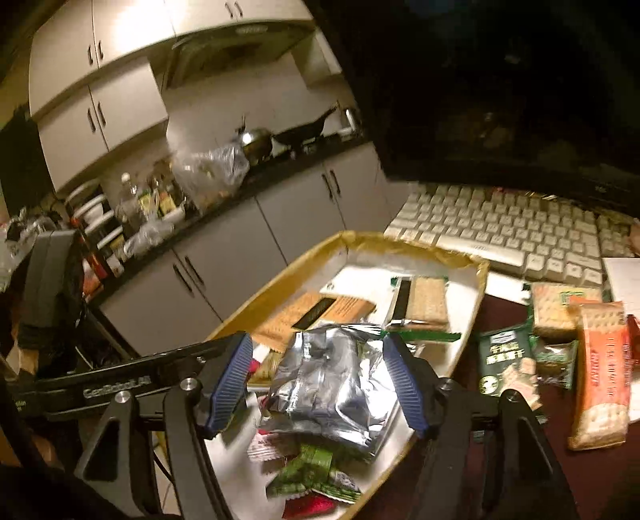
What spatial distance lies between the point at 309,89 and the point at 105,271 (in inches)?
65.17

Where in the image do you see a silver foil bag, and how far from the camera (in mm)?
(332, 382), 138 mm

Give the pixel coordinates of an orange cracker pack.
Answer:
[600,372]

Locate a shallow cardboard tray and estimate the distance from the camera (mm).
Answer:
[280, 276], 258 mm

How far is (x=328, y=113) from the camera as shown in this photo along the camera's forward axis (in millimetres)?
1053

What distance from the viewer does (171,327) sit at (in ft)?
2.677

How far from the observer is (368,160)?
1237mm

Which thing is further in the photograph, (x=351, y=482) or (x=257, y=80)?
(x=257, y=80)

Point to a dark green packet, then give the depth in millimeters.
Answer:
[506, 360], 130 millimeters

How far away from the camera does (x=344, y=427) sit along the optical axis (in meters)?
0.117

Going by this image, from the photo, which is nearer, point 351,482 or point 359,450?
point 351,482

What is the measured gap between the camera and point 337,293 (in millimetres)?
279

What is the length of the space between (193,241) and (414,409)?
2.939 ft

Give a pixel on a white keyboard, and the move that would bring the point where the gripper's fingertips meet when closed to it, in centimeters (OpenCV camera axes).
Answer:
(504,228), offset (20.7, -8.4, 8.6)

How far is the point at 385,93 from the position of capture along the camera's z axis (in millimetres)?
276

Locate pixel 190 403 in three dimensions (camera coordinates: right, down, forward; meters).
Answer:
(-0.041, 0.043, 0.063)

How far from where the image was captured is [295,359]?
0.510 ft

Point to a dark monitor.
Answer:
(500, 88)

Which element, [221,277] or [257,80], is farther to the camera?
[257,80]

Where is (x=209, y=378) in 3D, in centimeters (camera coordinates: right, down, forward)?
(-3.9, 3.9, 7.8)

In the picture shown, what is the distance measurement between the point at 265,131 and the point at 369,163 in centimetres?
57.5

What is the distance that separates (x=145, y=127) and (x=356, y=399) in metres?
1.203

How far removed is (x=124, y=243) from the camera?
711 mm
